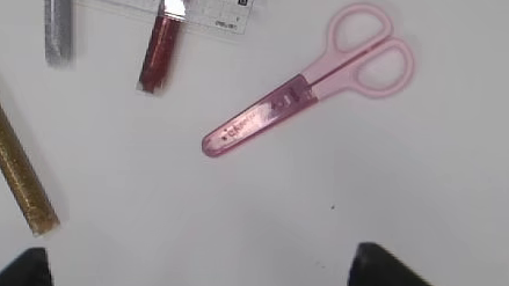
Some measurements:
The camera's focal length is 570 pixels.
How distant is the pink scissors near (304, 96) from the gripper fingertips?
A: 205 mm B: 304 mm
A
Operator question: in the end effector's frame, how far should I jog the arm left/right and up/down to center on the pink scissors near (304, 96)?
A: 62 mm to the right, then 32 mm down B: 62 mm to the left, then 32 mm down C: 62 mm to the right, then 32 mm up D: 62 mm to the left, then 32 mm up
A
